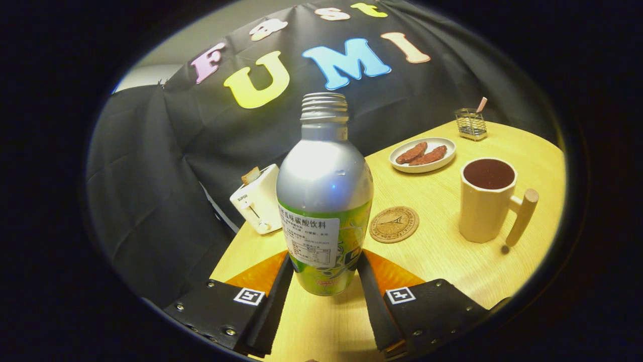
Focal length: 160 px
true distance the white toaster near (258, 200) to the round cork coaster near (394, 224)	30.3 cm
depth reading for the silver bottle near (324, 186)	7.7 cm
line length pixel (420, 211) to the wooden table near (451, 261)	13.4 cm
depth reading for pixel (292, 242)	10.0 cm
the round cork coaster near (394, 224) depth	27.4 cm
